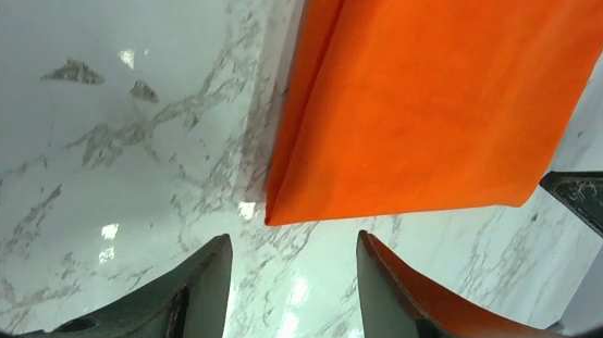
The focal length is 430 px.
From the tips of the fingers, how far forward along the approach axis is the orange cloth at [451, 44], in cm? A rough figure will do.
Looks like 8 cm.
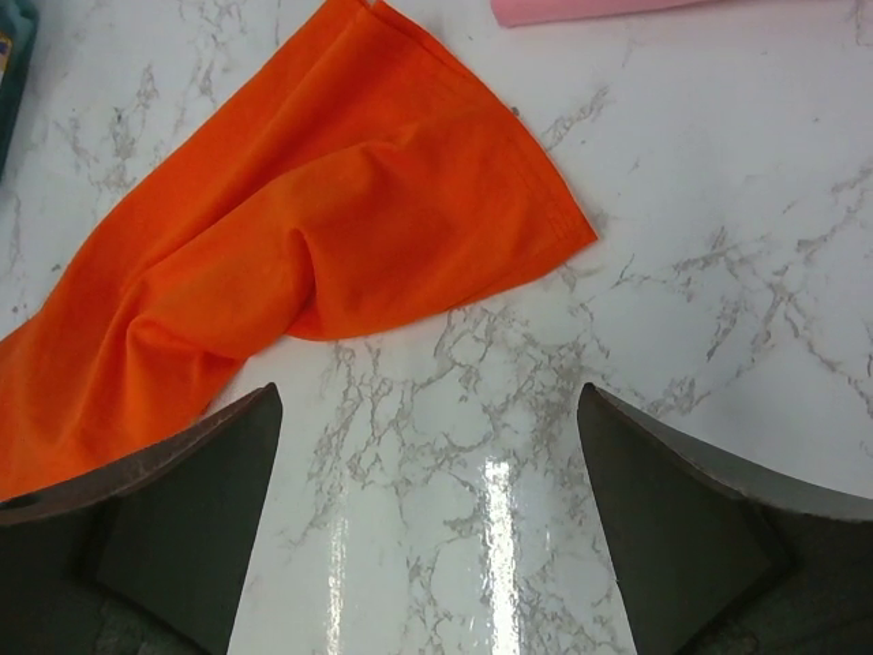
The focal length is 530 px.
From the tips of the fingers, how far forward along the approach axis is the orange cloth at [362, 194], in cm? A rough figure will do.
Looks like 14 cm.
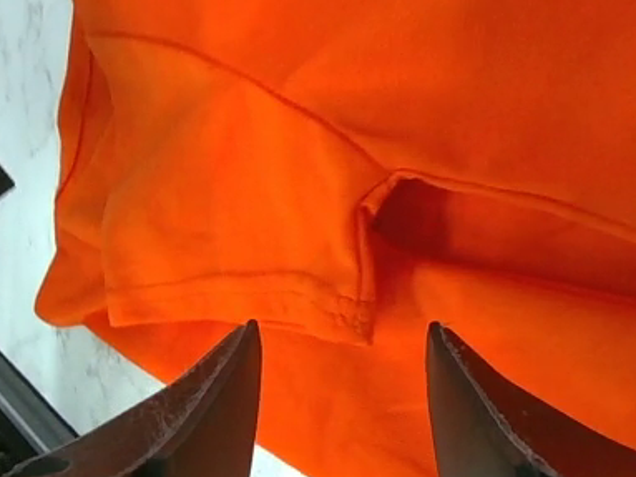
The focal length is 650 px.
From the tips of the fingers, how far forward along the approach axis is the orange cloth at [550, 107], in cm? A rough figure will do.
Looks like 5 cm.
